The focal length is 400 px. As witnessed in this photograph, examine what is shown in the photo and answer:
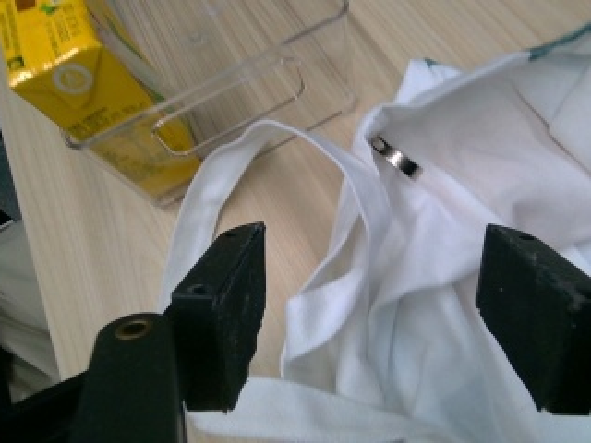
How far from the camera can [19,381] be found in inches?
13.89

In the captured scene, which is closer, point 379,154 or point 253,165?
point 379,154

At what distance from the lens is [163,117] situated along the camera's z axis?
0.672ft

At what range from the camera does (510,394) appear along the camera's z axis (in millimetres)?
182

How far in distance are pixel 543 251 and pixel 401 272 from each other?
10.9 cm

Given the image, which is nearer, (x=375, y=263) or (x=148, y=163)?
(x=375, y=263)

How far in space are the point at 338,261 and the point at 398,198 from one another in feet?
0.185

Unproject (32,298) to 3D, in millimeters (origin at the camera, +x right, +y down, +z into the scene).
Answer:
(-229, 67, 374)

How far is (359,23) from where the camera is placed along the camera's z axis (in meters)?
0.298

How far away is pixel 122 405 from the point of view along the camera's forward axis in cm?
5.4

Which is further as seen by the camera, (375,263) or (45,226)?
(45,226)

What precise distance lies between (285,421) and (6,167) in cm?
130.6

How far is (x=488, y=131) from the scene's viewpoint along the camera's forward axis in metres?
0.219

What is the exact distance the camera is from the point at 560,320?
2.51 inches

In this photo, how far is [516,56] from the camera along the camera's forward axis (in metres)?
0.169

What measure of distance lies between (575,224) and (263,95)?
8.44 inches

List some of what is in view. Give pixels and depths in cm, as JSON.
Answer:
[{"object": "loose strap", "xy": [257, 146], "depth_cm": 24.3}, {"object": "small silver clasp", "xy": [396, 157], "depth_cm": 21.5}]

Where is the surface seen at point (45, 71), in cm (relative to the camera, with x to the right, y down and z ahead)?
(-10.0, -6.1, 17.1)
